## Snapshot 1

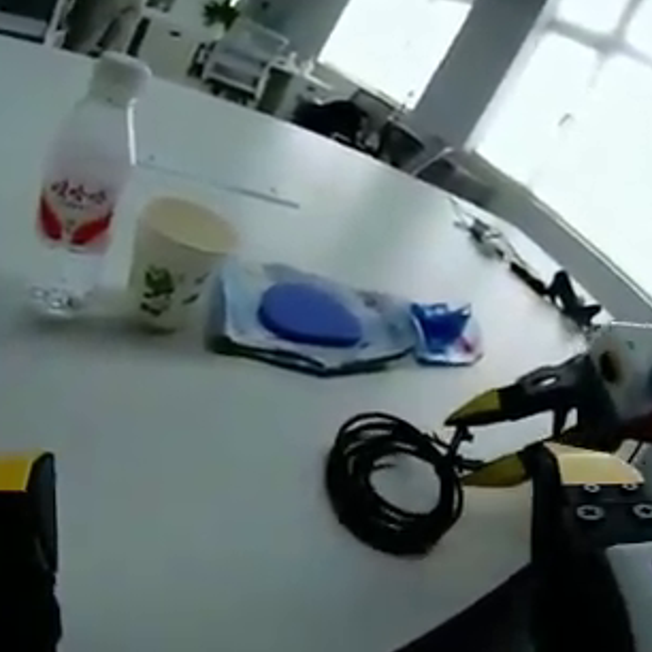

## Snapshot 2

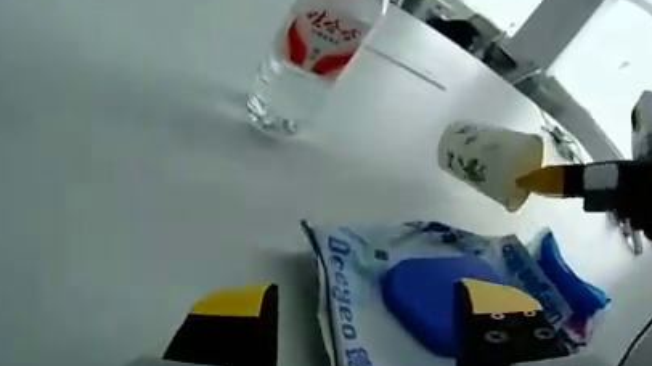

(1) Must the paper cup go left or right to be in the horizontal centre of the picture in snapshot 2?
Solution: Left.
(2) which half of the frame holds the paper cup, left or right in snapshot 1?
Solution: Left.
